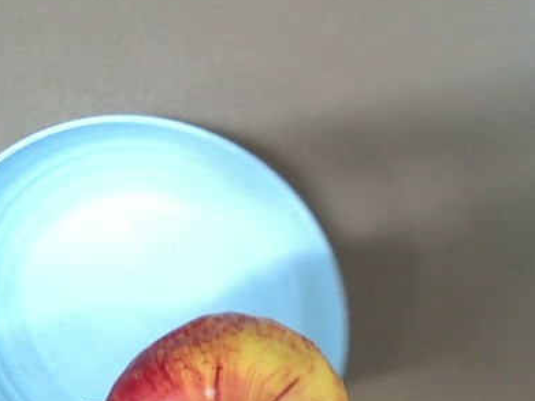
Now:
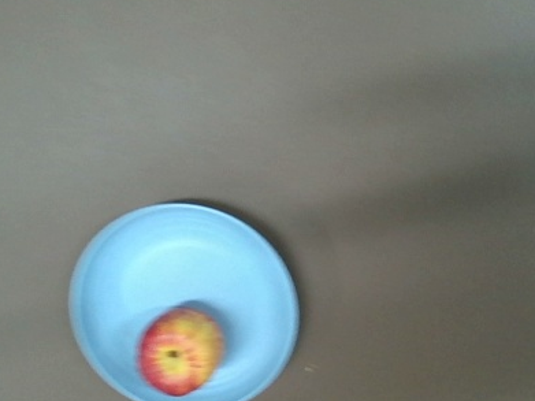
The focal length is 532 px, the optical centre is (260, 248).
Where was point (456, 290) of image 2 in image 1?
out of view
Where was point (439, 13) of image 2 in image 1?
out of view
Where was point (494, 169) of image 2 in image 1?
out of view
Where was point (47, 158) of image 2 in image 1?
out of view
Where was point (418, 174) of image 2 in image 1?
out of view
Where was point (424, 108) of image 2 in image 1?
out of view
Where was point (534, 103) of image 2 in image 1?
out of view
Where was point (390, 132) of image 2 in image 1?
out of view
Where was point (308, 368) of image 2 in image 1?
out of view
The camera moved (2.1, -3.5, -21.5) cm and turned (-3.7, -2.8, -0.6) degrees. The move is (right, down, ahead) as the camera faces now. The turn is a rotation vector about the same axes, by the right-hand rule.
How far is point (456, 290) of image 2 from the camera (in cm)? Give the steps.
Match in image 1: out of view, so can't triangulate
Depth ≈ 47.2 cm
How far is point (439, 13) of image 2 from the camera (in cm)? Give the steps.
Match in image 1: out of view, so can't triangulate
Depth ≈ 41.3 cm
